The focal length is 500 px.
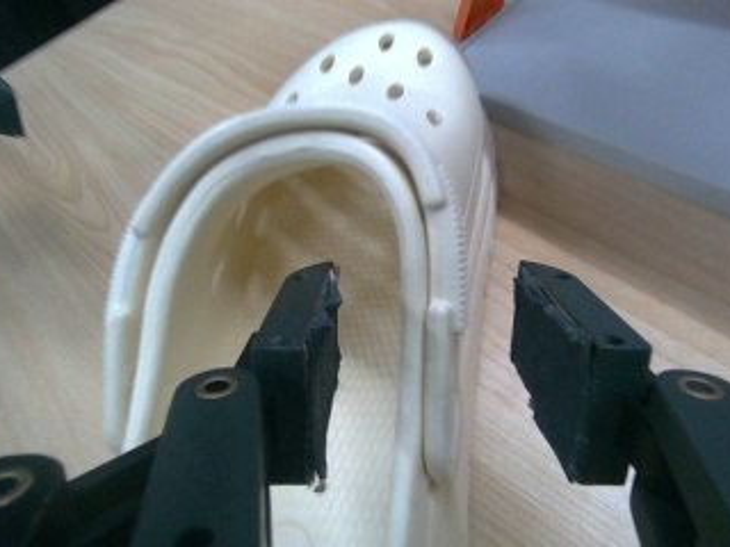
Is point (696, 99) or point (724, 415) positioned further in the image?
point (696, 99)

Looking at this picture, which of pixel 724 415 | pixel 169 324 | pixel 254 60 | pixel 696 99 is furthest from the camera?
pixel 254 60

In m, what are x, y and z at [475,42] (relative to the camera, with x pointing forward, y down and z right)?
(0.268, -0.127, 0.061)

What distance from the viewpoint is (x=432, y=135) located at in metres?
0.153

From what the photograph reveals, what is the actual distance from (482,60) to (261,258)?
0.160 meters

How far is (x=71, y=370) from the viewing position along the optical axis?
0.223m

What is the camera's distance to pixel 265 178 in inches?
4.79

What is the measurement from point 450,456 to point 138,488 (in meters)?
0.064

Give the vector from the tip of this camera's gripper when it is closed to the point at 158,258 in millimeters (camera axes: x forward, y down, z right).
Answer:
(13, -10, -65)

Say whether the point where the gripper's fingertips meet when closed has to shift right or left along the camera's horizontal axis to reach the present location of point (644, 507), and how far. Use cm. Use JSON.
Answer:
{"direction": "right", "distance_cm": 2.6}

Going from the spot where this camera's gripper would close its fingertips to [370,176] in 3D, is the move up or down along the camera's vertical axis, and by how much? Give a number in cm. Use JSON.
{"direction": "up", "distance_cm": 2.8}

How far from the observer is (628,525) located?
139 mm

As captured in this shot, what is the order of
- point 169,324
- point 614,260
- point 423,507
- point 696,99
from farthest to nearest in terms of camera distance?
1. point 696,99
2. point 614,260
3. point 169,324
4. point 423,507

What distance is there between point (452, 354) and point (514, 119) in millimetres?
167

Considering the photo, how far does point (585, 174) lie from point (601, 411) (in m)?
0.164

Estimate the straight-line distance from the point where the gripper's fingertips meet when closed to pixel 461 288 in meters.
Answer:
0.010

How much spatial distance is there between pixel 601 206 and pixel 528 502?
0.395ft

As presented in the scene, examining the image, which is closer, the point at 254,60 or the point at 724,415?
the point at 724,415

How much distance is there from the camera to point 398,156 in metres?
0.110

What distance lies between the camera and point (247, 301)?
0.190 metres

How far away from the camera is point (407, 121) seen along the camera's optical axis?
0.157 metres

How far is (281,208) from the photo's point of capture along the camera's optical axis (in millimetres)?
201

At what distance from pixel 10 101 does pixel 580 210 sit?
0.231 m

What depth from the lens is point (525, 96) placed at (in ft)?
0.772

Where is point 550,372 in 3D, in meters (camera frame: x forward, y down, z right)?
(0.084, 0.017, 0.032)

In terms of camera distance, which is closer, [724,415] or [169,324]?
[724,415]

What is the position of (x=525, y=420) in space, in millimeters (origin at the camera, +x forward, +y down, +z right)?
(162, 49, 53)
